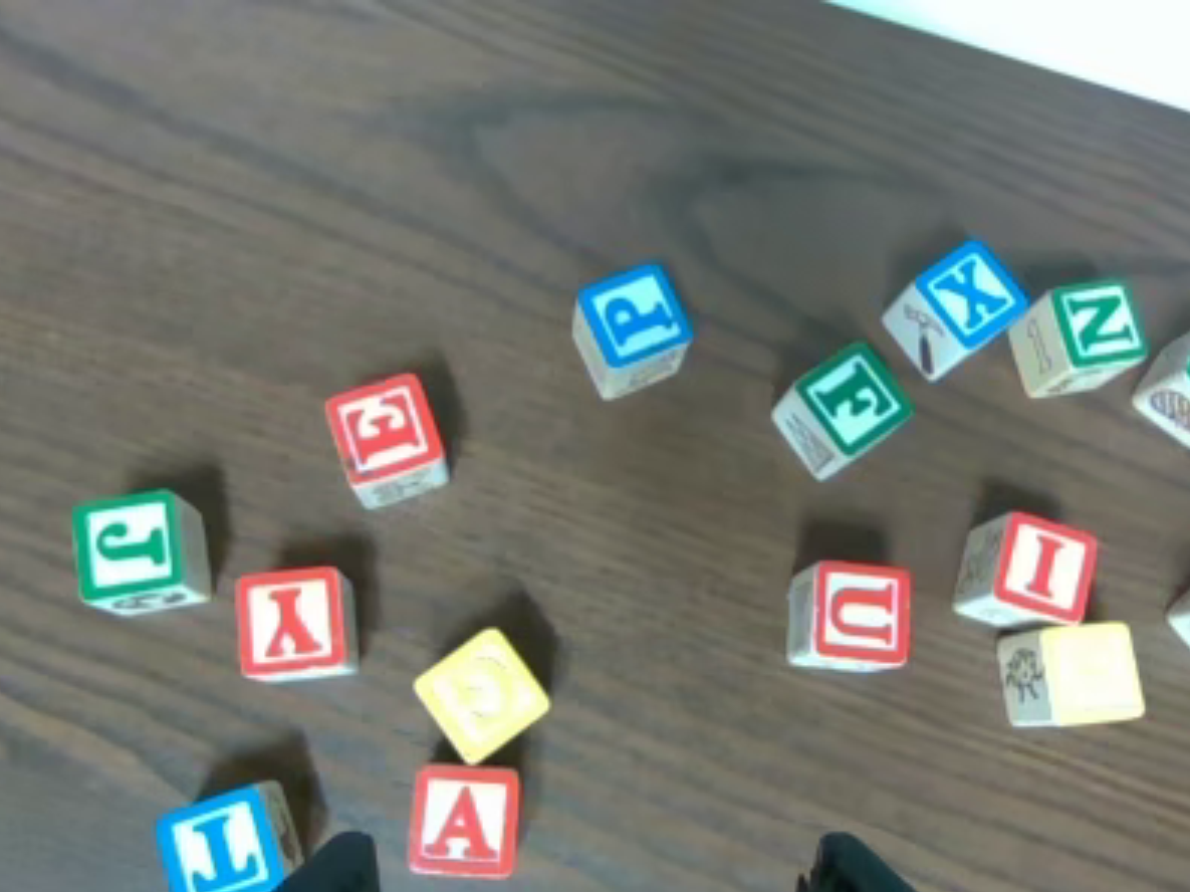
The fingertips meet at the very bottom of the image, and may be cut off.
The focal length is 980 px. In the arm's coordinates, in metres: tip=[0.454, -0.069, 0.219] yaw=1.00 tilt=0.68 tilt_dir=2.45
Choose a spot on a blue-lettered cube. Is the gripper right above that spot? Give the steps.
Blue-lettered cube: at (628, 317)
Going straight down, the gripper lands at: (515, 805)
Error right in the picture ~ 0.031 m
Error up in the picture ~ 0.152 m
Picture right, in the arm's axes = (cos(yaw), sin(yaw)) = (cos(1.00), sin(1.00)) = (0.540, 0.841)
Picture up, in the arm's axes = (-sin(yaw), cos(yaw)) = (-0.841, 0.540)
Move = error right * picture right + error up * picture up = 0.031 * (0.540, 0.841) + 0.152 * (-0.841, 0.540) = (-0.111, 0.108) m
Goal = tip + move = (0.454, -0.069) + (-0.111, 0.108) = (0.343, 0.039) m
Distance to move = sqrt((-0.111)**2 + 0.108**2) = 0.155 m
Lined up (within 0.02 m)? 0.155 >= 0.02, so no
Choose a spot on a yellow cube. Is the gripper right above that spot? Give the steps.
Yellow cube: at (480, 691)
Going straight down, the gripper lands at: (515, 805)
Error right in the picture ~ -0.012 m
Error up in the picture ~ 0.033 m
Picture right, in the arm's axes = (cos(yaw), sin(yaw)) = (cos(1.00), sin(1.00)) = (0.540, 0.841)
Picture up, in the arm's axes = (-sin(yaw), cos(yaw)) = (-0.841, 0.540)
Move = error right * picture right + error up * picture up = -0.012 * (0.540, 0.841) + 0.033 * (-0.841, 0.540) = (-0.034, 0.008) m
Goal = tip + move = (0.454, -0.069) + (-0.034, 0.008) = (0.420, -0.061) m
Distance to move = sqrt((-0.034)**2 + 0.008**2) = 0.035 m
Lined up (within 0.02 m)? 0.035 >= 0.02, so no
